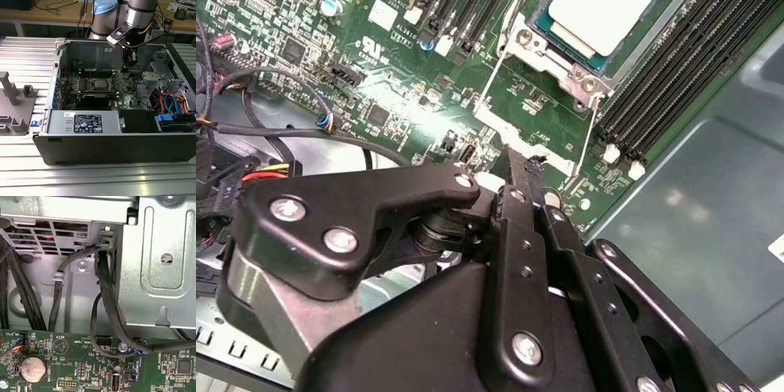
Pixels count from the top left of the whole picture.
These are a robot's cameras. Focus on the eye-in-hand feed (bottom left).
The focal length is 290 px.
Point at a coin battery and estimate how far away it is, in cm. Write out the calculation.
Pixel: (33, 368)
Opposite edges: (20, 369), (46, 369)
Apparent size = 46 - 20 = 26 px
True size ≈ 2.1 cm
Distance = focal length * true size / apparent size = 290 * 2.1 / 26 = 23.4 cm
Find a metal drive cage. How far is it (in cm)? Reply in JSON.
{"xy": [171, 251], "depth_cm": 15.1}
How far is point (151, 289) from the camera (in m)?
0.15
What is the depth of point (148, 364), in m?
0.24
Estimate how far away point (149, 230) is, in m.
0.15
